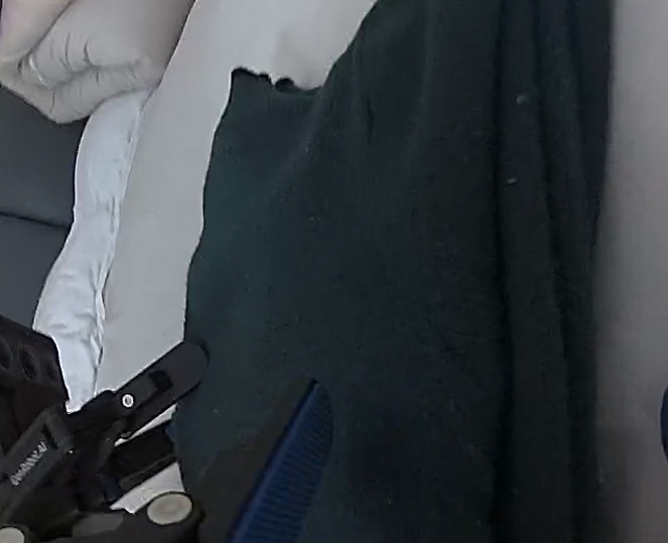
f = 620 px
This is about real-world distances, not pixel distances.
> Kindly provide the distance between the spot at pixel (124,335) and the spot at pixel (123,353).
Just about 0.030 m.
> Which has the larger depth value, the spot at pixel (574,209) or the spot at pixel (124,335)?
That's the spot at pixel (124,335).
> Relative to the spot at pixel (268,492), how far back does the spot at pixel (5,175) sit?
Estimated 1.427 m.
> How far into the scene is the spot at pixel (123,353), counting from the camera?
Depth: 0.815 m.
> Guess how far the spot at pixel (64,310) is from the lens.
1.178 m from the camera.
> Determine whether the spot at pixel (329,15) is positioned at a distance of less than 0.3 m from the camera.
no
